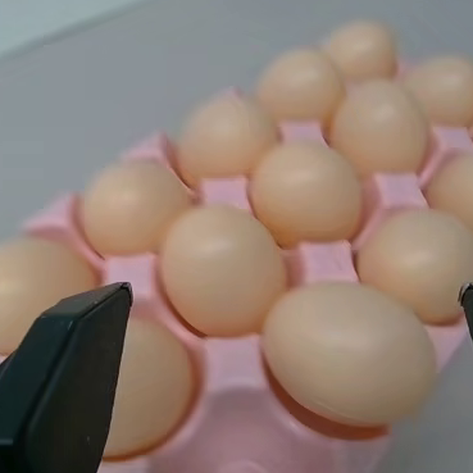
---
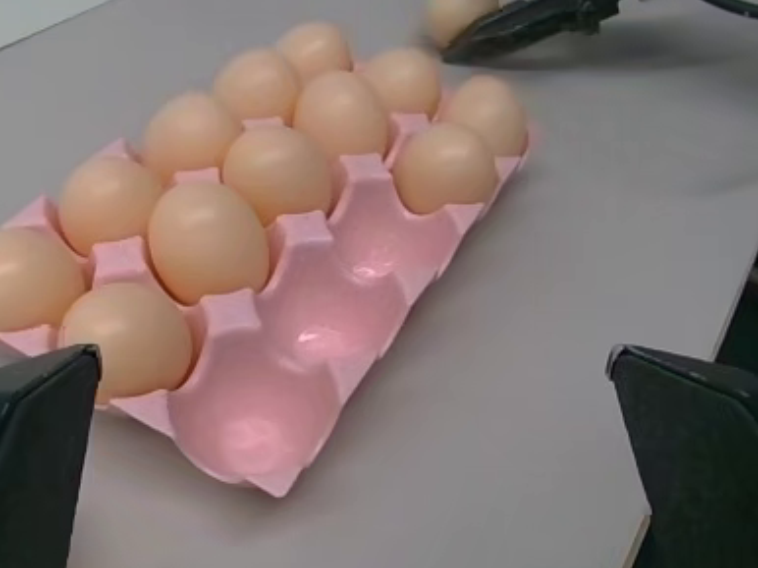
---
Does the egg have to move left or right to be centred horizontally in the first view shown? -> Left
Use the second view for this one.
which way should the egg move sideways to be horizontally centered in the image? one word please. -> Right
